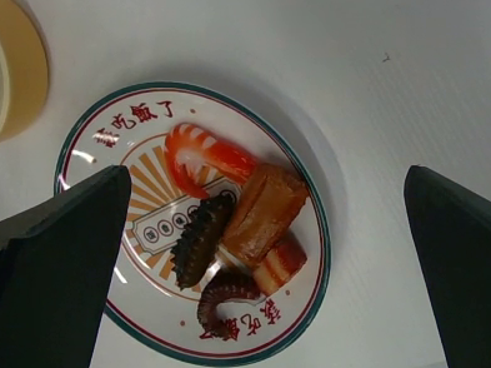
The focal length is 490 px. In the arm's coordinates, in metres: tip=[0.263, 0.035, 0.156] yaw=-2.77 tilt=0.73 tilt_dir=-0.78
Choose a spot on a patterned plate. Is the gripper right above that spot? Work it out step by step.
Patterned plate: pixel (123, 129)
Going straight down, the gripper lands at: (353, 94)
Offset right in the image ≈ -0.151 m
Offset up in the image ≈ -0.029 m
Image right, in the arm's axes = (cos(yaw), sin(yaw)) = (cos(-2.77), sin(-2.77)) = (-0.932, -0.363)
Image up, in the arm's axes = (-sin(yaw), cos(yaw)) = (0.363, -0.932)
Move = offset right × image right + offset up × image up = -0.151 × (-0.932, -0.363) + (-0.029) × (0.363, -0.932) = (0.130, 0.082) m
New position = tip + move = (0.263, 0.035) + (0.130, 0.082) = (0.393, 0.117) m
Length of the move = √(0.130² + 0.082²) = 0.154 m
Lined up (within 0.02 m)? 0.154 ≥ 0.02, so no
